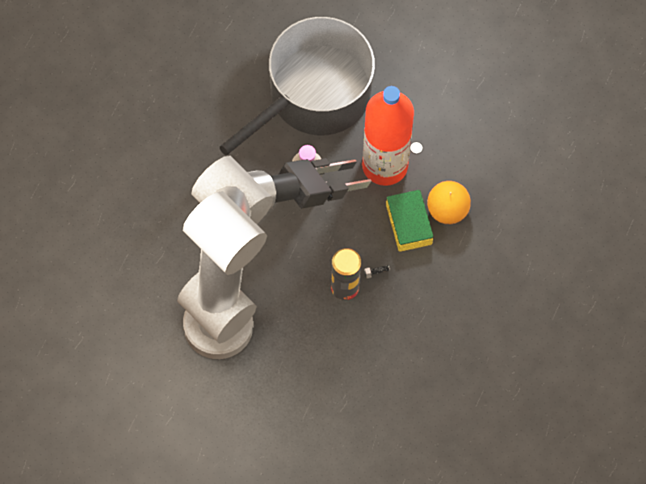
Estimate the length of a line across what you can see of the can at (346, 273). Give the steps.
Actual span ≈ 5.0 cm
Endpoints: (332, 273), (359, 274)
Span in pixels = √((359 - 332)² + (274 - 273)²) = 27 px
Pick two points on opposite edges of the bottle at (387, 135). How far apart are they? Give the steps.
Actual span ≈ 8.6 cm
Endpoints: (364, 134), (410, 137)
Span in pixels = √((410 - 364)² + (137 - 134)²) = 46 px
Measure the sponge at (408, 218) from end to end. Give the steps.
Actual span ≈ 10.6 cm
Endpoints: (402, 194), (416, 247)
Span in pixels = √((416 - 402)² + (247 - 194)²) = 55 px
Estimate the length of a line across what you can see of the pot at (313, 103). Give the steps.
Actual span ≈ 18.9 cm
Endpoints: (270, 81), (353, 124)
Span in pixels = √((353 - 270)² + (124 - 81)²) = 93 px
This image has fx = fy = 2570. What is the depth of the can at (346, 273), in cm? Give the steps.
Depth = focal length · actual span / span in pixels = 2570 · 5.0 / 27 = 475.9 cm
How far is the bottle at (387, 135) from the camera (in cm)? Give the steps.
Depth = focal length · actual span / span in pixels = 2570 · 8.6 / 46 = 480.5 cm
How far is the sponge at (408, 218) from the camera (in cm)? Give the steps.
Depth = focal length · actual span / span in pixels = 2570 · 10.6 / 55 = 495.3 cm
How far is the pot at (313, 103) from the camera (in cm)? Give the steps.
Depth = focal length · actual span / span in pixels = 2570 · 18.9 / 93 = 522.3 cm
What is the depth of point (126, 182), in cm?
489.0
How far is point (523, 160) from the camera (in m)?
4.92
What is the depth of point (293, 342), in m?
4.77
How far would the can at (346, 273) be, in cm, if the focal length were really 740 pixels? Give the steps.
Depth = focal length · actual span / span in pixels = 740 · 5.0 / 27 = 137.0 cm
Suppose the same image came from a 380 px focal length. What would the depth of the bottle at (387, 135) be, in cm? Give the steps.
Depth = focal length · actual span / span in pixels = 380 · 8.6 / 46 = 71.0 cm
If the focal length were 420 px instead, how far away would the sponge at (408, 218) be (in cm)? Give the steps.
Depth = focal length · actual span / span in pixels = 420 · 10.6 / 55 = 80.9 cm
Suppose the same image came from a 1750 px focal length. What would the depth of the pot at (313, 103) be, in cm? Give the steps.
Depth = focal length · actual span / span in pixels = 1750 · 18.9 / 93 = 355.6 cm
